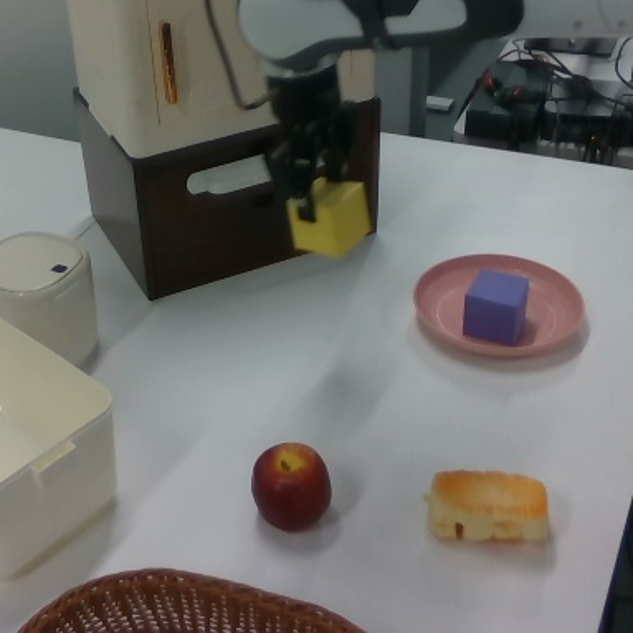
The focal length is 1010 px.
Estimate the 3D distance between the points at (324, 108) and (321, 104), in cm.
0.6
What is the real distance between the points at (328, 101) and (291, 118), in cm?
4.0
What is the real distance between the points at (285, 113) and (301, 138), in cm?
3.3
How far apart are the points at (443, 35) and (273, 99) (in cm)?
29.6
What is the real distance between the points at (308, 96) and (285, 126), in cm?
4.4
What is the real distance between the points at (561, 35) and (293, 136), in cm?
34.2
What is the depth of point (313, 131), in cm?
105.4
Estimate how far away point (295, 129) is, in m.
1.034
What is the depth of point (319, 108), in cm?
101.8
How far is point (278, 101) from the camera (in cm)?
102.9
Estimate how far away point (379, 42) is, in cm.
79.5
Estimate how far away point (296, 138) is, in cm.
103.7
